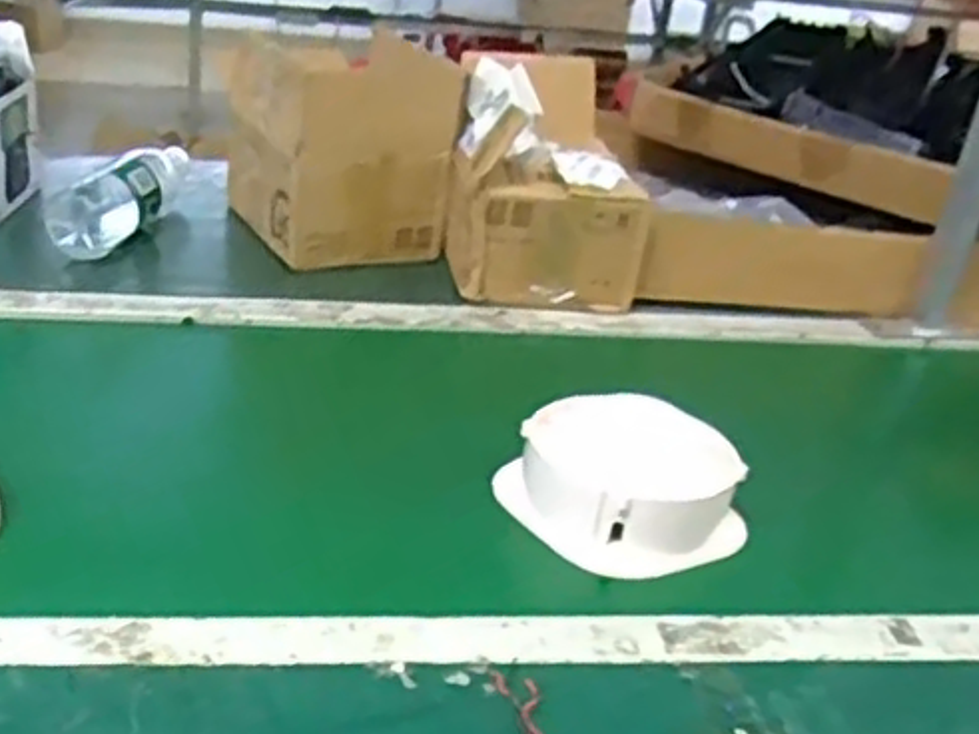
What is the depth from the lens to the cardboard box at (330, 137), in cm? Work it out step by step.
Edges: (384, 30), (384, 265)
Actual size across the view ≈ 22.1 cm
Size in the image = 265 − 30 = 235 px
Focal length ≈ 1120 px
Depth = focal length × actual size ÷ size in the image = 1120 × 22.1 ÷ 235 = 105.3 cm
